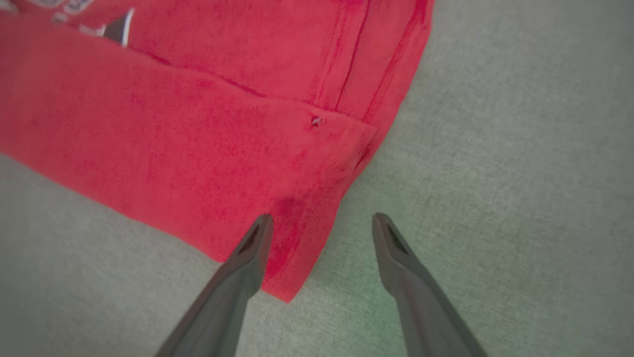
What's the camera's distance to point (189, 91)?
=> About 15.3 centimeters
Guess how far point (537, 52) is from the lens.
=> About 14.2 centimeters
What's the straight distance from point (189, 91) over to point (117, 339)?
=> About 18.8 centimeters
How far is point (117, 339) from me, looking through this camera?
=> About 17.4 centimeters
